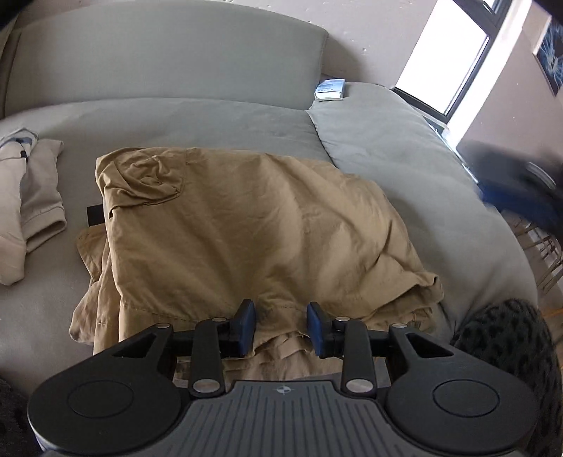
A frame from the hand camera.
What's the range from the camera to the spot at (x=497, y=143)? That's 97.7 centimeters.
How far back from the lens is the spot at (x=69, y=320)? It's about 13.1 centimeters away.
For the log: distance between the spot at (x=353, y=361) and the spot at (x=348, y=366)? Best guess: 0.3 centimeters.
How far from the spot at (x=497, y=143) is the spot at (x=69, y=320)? About 164.8 centimeters apart.
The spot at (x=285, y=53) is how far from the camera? Looks like 49.2 centimeters.
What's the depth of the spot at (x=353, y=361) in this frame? Close to 7.2 centimeters.
